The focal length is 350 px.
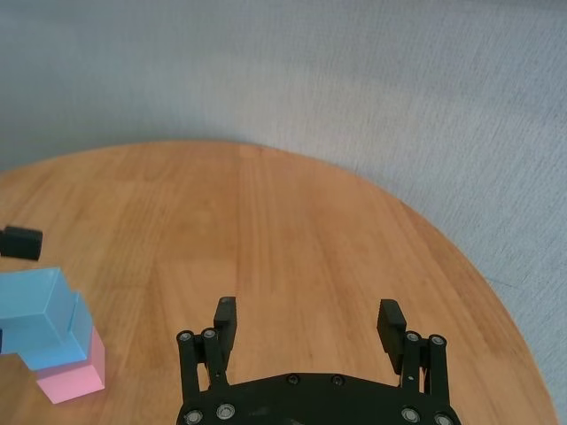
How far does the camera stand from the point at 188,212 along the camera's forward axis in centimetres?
38.0

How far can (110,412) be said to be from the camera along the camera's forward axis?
0.22m

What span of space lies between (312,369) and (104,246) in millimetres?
223

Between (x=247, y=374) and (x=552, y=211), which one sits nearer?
(x=247, y=374)

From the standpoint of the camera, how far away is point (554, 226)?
414mm

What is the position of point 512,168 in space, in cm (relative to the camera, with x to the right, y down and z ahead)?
(26.3, -5.3, 39.8)

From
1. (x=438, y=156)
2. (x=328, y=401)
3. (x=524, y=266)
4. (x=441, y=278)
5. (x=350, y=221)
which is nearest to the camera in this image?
(x=328, y=401)

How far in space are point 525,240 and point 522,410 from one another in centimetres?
26.9

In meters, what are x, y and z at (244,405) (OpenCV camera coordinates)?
(-0.011, 0.054, 0.098)

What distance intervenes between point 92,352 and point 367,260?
237 millimetres

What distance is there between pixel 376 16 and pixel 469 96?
0.13m

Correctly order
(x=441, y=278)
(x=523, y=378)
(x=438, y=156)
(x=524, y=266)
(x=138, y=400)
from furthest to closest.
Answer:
(x=524, y=266)
(x=438, y=156)
(x=441, y=278)
(x=523, y=378)
(x=138, y=400)

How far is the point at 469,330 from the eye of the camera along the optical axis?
11.03 inches

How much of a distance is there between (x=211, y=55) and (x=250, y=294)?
0.34 metres

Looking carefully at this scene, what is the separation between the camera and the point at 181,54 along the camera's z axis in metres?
0.49

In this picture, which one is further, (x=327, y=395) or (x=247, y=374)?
(x=247, y=374)

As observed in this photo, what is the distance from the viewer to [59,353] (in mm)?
197

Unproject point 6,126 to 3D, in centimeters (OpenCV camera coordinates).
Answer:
(-59.0, -18.8, 73.7)

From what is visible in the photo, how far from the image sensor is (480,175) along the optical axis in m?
0.42

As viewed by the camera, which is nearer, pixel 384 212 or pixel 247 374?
pixel 247 374

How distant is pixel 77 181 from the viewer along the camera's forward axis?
41.3 cm

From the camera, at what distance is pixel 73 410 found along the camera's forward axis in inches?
8.51

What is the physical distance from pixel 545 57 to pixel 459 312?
0.26 m
